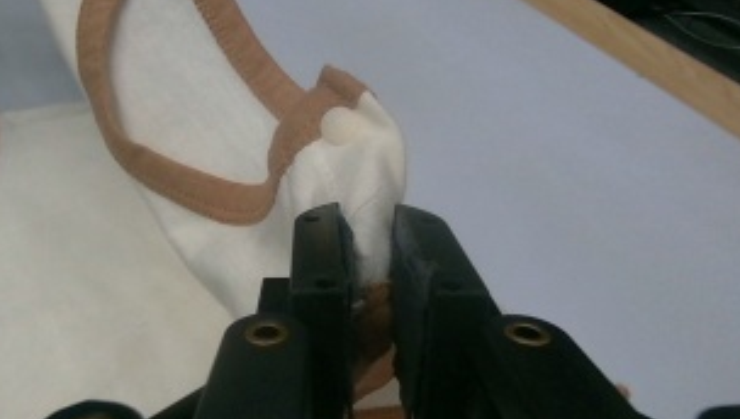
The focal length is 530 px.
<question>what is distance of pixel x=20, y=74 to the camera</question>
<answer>I'd say 28.8cm.</answer>
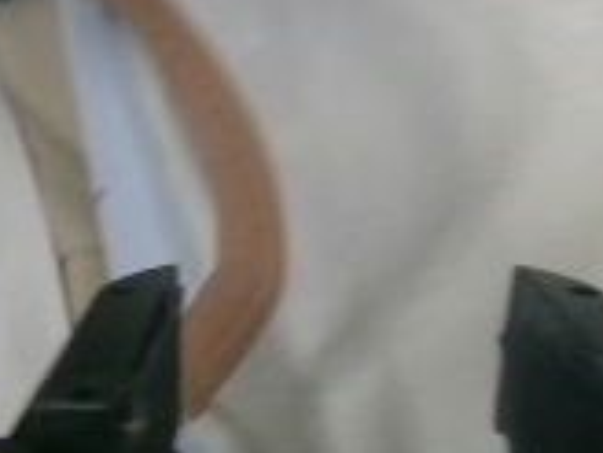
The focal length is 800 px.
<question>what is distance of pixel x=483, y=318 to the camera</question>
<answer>I'd say 14.7cm.</answer>
